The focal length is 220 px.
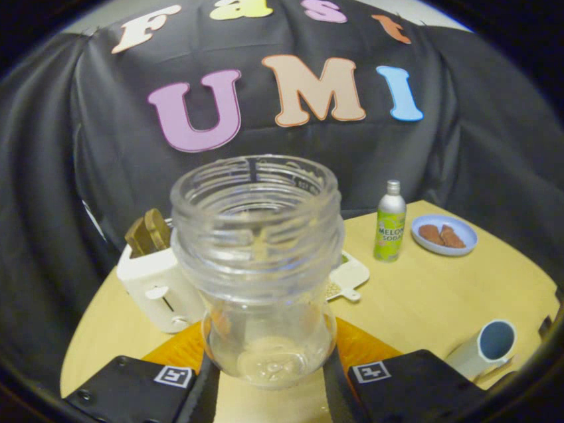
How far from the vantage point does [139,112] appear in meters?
0.508

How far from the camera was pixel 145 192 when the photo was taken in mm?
592

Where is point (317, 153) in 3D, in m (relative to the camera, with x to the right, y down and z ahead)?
(0.116, -0.215, 0.676)

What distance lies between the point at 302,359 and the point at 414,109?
38.53 inches

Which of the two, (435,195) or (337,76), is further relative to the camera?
(435,195)

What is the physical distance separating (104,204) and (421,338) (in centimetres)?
91.1

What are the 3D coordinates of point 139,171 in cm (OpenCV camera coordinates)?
(-44.3, -15.5, 56.8)

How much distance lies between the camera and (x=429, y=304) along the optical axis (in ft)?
0.921

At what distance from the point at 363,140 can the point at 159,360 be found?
0.801 m

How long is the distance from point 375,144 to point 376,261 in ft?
1.635

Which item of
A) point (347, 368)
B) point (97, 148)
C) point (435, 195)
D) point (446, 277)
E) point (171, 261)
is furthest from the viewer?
point (435, 195)

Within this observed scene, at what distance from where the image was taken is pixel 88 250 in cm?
49.6

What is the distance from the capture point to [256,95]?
57.4 cm

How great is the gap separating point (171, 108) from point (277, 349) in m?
0.712

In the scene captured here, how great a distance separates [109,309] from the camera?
1.072 feet

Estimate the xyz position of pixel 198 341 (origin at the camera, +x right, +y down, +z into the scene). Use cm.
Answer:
(-4.4, 7.8, 8.9)

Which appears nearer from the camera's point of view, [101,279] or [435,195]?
[101,279]

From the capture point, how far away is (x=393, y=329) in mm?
254

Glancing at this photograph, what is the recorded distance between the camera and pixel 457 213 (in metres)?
0.837

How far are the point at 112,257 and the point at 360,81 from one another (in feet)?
3.709

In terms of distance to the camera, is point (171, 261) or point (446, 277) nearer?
point (171, 261)

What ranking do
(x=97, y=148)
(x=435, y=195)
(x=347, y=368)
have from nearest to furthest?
(x=347, y=368) < (x=97, y=148) < (x=435, y=195)

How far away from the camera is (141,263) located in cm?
23.4
